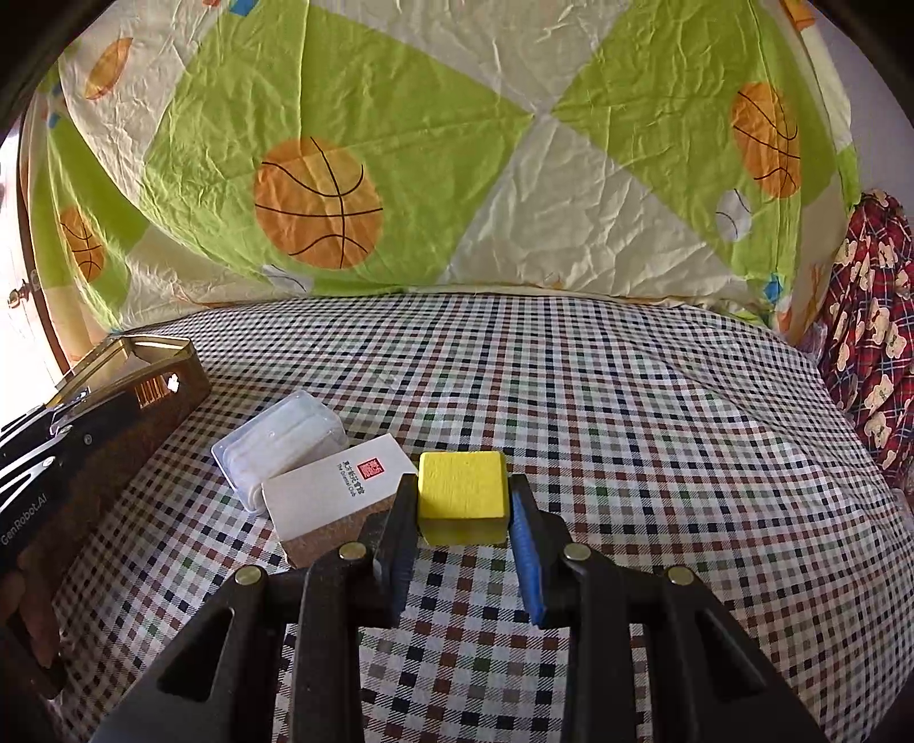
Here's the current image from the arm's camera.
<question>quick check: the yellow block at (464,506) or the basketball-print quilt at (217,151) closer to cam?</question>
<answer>the yellow block</answer>
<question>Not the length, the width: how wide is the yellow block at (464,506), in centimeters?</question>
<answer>2.8 centimeters</answer>
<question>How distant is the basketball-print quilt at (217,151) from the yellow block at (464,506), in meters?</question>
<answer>0.446 meters</answer>
